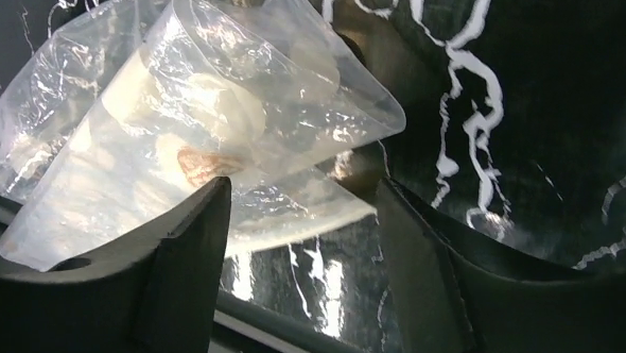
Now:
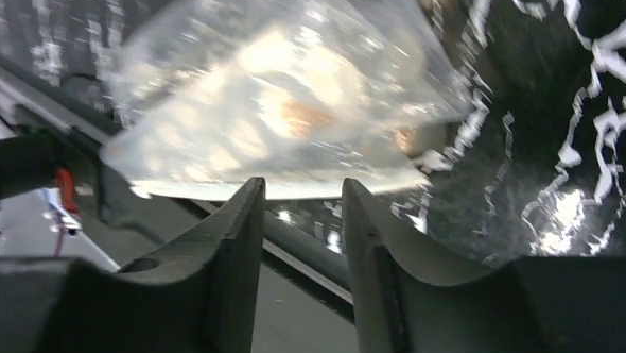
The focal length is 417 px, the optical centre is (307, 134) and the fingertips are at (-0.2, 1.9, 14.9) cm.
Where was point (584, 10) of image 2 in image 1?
[430, 9]
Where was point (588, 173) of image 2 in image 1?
[468, 181]
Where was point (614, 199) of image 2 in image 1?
[498, 205]
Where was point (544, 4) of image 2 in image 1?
[392, 9]
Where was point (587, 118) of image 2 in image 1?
[455, 124]
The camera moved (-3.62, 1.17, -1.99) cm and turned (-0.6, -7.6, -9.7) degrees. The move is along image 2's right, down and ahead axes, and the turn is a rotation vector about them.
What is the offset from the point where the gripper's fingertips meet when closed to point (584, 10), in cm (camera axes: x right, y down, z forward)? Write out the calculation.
Match in image 1: (430, 9)
Lens distortion: small
With the camera's turn undone = (430, 9) rotated by (0.6, 7.6, 9.7) degrees = (515, 26)
Disparity in x = 515 − 584 = -69 px
Pixels from centre = 515 − 307 = 208 px
Depth = (focal length × move right − pixels from centre × move ahead) ÷ disparity = (417 × (-3.62) − 208 × (-1.99)) ÷ (-69) = (-1509.54 − (-413.92)) ÷ (-69) = -1095.62 ÷ (-69) = 15.9 cm
Right of the camera ≈ 10.7 cm
Down from the camera ≈ -4.8 cm
From the fingertips = (right, down, depth) − fingertips = (10.7, -4.8, 15.9) − (-0.2, 1.9, 14.9) = (10.9, -6.7, 1.0) cm
Would closing now pinch that exact spot? no
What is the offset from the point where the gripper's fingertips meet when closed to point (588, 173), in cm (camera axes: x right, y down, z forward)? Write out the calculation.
Match in image 1: (468, 181)
Lens distortion: small
With the camera's turn undone = (468, 181) rotated by (0.6, 7.6, 9.7) degrees = (524, 212)
Disparity in x = 524 − 588 = -64 px
Pixels from centre = 524 − 307 = 217 px
Depth = (focal length × move right − pixels from centre × move ahead) ÷ disparity = (417 × (-3.62) − 217 × (-1.99)) ÷ (-64) = (-1509.54 − (-431.83)) ÷ (-64) = -1077.71 ÷ (-64) = 16.8 cm
Right of the camera = (x − centre x) × depth ÷ focal length = (588 − 307) × 16.8 ÷ 417 = 11.3 cm
Down from the camera = (y − centre y) × depth ÷ focal length = (173 − 134) × 16.8 ÷ 417 = 1.6 cm
From the fingertips = (right, down, depth) − fingertips = (11.3, 1.6, 16.8) − (-0.2, 1.9, 14.9) = (11.5, -0.3, 1.9) cm
Would closing now pinch that exact spot? no
